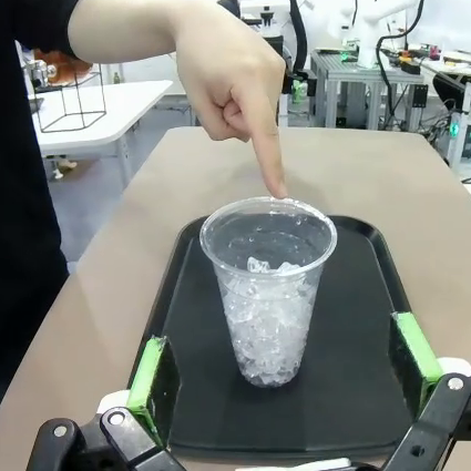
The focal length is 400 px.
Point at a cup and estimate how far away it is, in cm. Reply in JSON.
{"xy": [268, 284], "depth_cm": 25.2}
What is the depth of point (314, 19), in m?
0.657
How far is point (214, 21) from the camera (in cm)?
29.0
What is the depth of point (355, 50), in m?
2.669
